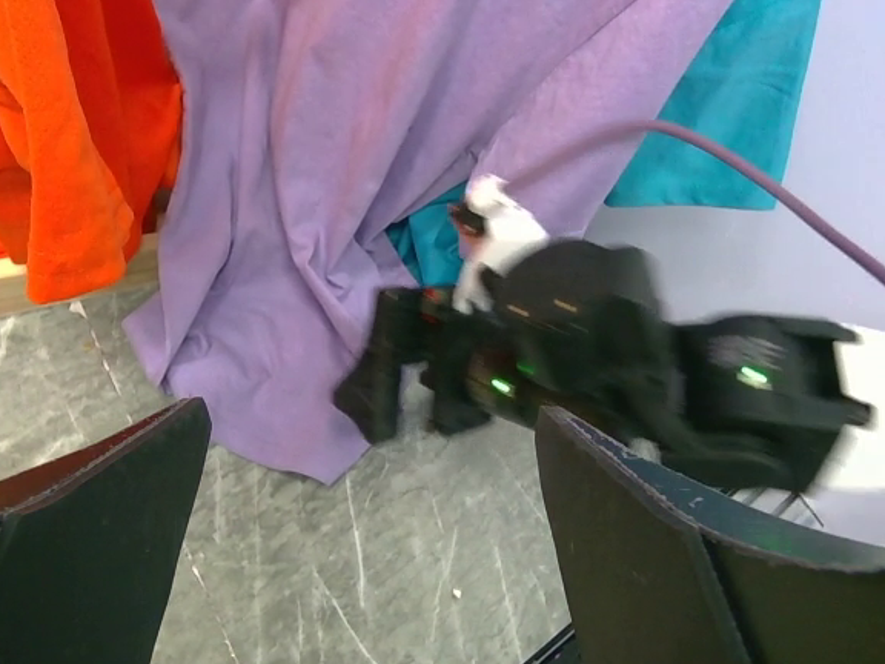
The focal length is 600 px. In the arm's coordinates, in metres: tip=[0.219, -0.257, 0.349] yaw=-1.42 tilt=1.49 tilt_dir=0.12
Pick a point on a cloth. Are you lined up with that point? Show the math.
Cloth: at (65, 96)
Spot straight below the gripper: (186, 625)
Gap right in the picture ≈ -0.096 m
Gap up in the picture ≈ 0.083 m
Picture right, in the arm's axes = (cos(yaw), sin(yaw)) = (cos(-1.42), sin(-1.42)) = (0.150, -0.989)
Picture up, in the arm's axes = (-sin(yaw), cos(yaw)) = (0.989, 0.150)
Move = gap right × picture right + gap up × picture up = -0.096 × (0.150, -0.989) + 0.083 × (0.989, 0.150) = (0.068, 0.107) m
Target = tip + move = (0.219, -0.257) + (0.068, 0.107) = (0.287, -0.150) m
Distance to move = √(0.068² + 0.107²) = 0.127 m
Lined up (within 0.02 m)? 0.127 ≥ 0.02, so no
